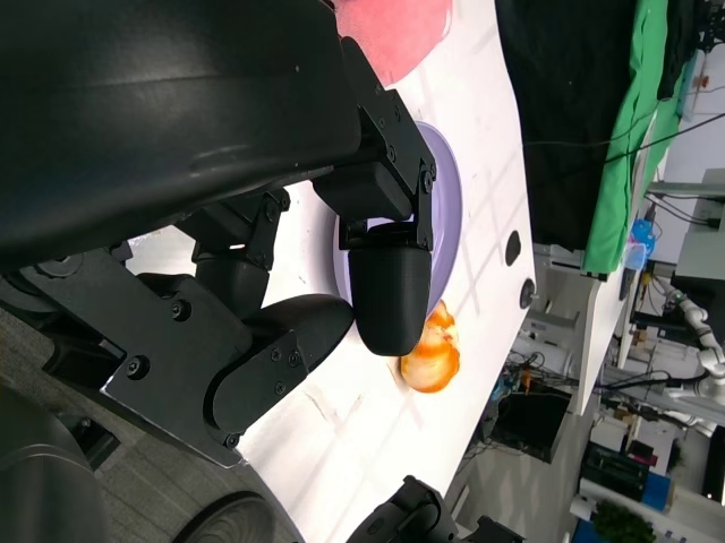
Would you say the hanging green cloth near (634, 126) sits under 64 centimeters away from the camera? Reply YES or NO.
NO
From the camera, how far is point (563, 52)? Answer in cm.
77.5
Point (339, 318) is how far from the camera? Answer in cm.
13.3
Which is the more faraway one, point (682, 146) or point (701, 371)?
point (701, 371)
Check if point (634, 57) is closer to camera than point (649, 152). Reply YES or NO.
YES
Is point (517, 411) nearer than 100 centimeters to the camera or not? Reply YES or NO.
NO
